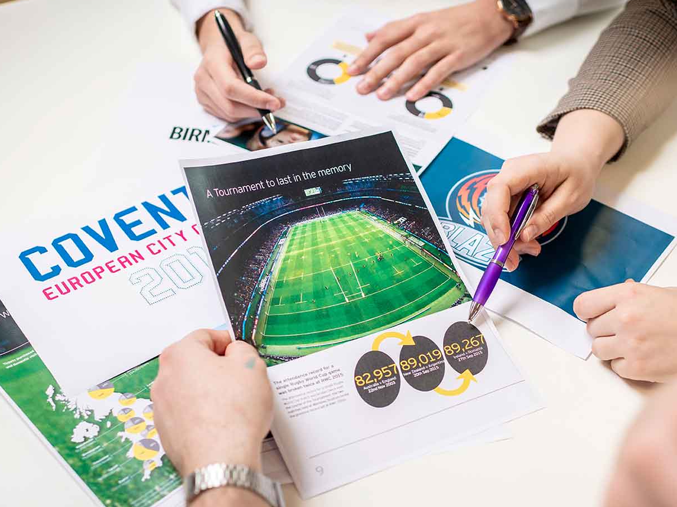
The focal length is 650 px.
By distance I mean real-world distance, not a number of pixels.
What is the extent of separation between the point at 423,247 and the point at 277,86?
36 centimetres

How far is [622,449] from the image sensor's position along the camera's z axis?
35cm

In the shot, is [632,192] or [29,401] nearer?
[29,401]

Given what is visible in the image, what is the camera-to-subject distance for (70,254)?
734mm

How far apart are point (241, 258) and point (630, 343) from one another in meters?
0.40

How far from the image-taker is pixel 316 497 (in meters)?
0.55

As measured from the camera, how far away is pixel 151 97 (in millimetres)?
911

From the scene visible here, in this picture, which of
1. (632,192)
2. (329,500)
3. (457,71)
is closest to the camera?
(329,500)

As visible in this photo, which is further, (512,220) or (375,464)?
(512,220)

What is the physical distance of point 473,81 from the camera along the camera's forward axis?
0.93 meters

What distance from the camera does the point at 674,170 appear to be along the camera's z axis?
80 cm

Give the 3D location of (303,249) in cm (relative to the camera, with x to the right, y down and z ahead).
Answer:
(-4, 0, 70)

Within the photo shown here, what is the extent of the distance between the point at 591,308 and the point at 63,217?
0.59m

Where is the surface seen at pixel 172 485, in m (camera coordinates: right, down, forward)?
(-0.14, 0.20, 0.56)

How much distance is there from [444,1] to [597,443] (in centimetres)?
74

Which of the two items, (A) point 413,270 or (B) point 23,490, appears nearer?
(B) point 23,490

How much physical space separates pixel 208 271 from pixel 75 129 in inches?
12.2

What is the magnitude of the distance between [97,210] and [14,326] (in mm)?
167

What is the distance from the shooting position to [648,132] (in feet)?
2.79

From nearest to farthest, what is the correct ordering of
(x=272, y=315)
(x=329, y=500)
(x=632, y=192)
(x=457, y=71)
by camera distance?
1. (x=329, y=500)
2. (x=272, y=315)
3. (x=632, y=192)
4. (x=457, y=71)

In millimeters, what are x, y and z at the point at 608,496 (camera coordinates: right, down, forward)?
(151, 136, 353)

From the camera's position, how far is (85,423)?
1.98 ft

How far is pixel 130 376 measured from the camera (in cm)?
64
